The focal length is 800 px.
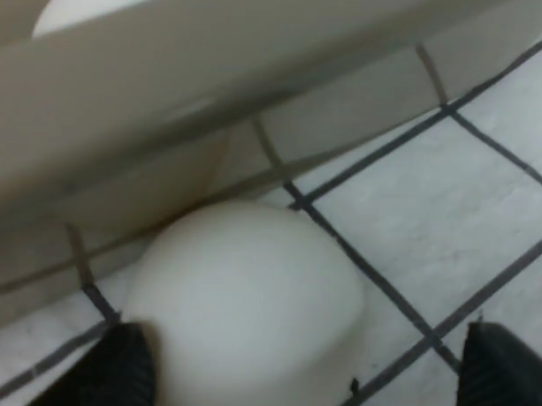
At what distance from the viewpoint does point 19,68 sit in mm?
73

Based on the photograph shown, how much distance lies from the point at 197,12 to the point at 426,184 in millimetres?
112

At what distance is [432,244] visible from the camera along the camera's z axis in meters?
0.173

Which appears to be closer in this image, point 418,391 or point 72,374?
point 72,374

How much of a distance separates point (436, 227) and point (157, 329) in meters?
0.076

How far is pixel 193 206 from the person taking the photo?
15.5 cm

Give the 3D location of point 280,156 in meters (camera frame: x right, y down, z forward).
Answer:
(0.002, -0.009, 0.159)

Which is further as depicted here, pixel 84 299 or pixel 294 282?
pixel 84 299

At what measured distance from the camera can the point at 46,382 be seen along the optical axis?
14.4 cm

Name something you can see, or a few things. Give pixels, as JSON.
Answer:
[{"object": "box", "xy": [164, 82]}]

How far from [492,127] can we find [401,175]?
1.18 inches

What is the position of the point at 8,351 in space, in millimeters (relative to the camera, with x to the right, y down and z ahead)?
(-47, 27, 145)

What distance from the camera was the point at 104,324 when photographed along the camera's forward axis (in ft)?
0.497

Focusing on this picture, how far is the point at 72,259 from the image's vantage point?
0.141 m

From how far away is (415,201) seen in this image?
0.179 meters

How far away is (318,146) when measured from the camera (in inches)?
6.59

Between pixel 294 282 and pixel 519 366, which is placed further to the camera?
pixel 294 282
